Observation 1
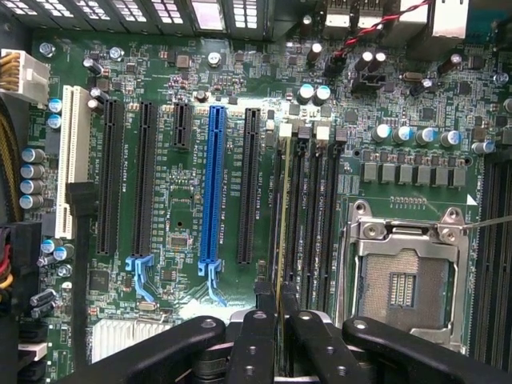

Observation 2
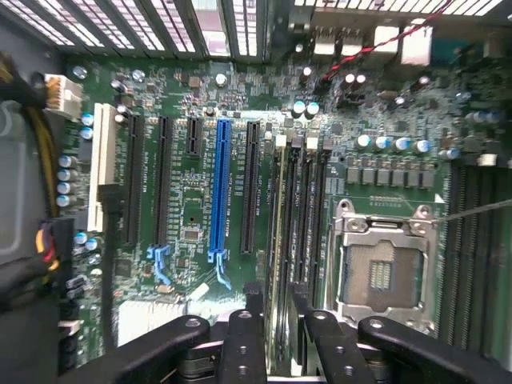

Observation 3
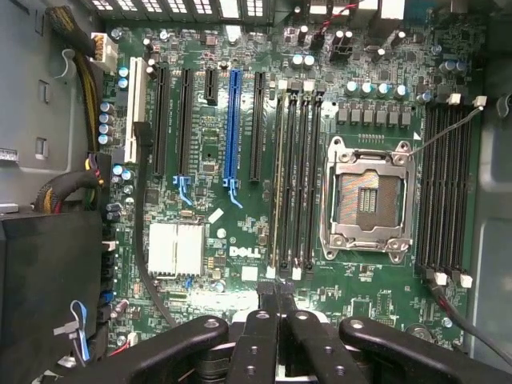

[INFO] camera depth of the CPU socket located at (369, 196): 26.5 centimeters
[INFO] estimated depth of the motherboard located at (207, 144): 26.9 centimeters
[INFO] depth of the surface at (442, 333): 26.7 centimeters
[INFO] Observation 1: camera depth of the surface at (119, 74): 18.9 centimeters
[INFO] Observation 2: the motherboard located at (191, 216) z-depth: 22.5 centimeters
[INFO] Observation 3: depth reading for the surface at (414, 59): 26.3 centimeters
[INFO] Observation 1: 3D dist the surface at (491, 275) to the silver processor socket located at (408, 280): 4.9 centimeters
